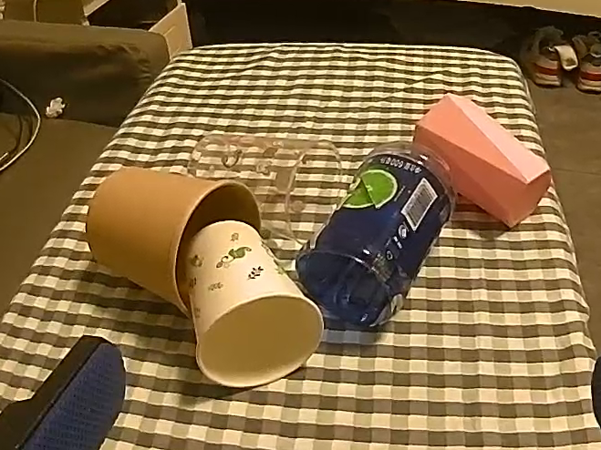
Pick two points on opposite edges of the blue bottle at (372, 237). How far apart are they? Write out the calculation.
True size: about 6.1 cm
Opposite edges: (334, 211), (419, 270)
Size in the image = sqrt((419 - 334)^2 + (270 - 211)^2) = 103 px
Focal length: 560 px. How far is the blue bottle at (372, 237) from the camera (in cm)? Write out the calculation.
Depth = focal length * true size / size in the image = 560 * 6.1 / 103 = 33.2 cm
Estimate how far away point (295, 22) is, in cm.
178.4
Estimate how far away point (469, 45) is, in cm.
170.2
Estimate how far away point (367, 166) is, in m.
0.36
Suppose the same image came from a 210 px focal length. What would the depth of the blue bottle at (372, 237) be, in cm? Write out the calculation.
Depth = focal length * true size / size in the image = 210 * 6.1 / 103 = 12.4 cm
